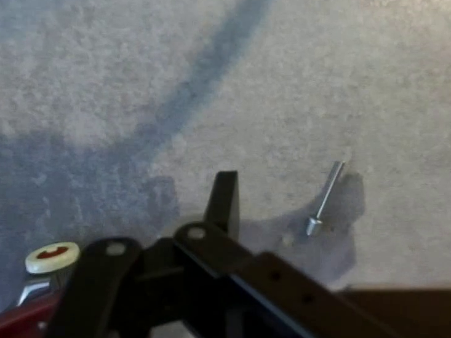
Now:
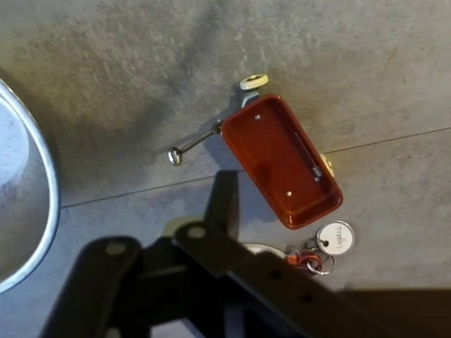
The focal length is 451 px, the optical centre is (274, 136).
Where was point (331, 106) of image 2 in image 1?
hidden
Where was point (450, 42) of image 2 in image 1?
[371, 224]
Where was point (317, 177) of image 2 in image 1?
out of view
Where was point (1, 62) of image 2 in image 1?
out of view
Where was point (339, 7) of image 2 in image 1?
[211, 154]
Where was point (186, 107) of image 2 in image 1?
out of view
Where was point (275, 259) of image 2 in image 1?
on the gripper
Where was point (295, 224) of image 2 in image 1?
out of view
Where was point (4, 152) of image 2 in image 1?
out of view
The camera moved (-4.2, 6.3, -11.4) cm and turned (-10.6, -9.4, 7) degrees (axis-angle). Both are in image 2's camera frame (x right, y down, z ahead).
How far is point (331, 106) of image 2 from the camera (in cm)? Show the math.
Match in image 1: hidden, so can't triangulate
Depth by eye ≈ 34.5 cm
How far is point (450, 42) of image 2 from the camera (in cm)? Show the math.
Match in image 1: (371, 224)
Lens distortion: small
Without the rotation = (371, 224) rotated by (10.6, 9.4, -7) degrees = (455, 124)
Disparity in y = 124 - 42 = 82 px
Pixels from centre = 124 - 136 = -12 px
Depth = (focal length × move down - pixels from centre × move ahead) / disparity = (451 × 6.3 - (-12) × (-11.4)) / 82 = (2841.3 - 136.8) / 82 = 2704.5 / 82 = 33.0 cm
